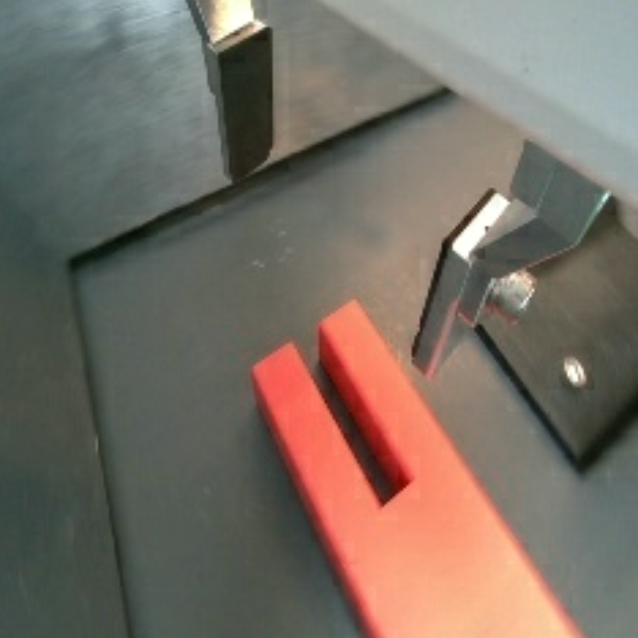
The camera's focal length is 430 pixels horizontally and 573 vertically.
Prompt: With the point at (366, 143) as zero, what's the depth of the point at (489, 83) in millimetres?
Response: -262 mm

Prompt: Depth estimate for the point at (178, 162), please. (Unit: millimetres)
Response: 281 mm

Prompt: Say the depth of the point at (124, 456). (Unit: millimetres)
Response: 212 mm

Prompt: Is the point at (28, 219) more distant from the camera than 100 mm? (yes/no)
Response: yes

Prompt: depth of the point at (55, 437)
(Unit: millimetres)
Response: 191 mm

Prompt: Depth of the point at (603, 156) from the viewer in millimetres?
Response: 60 mm

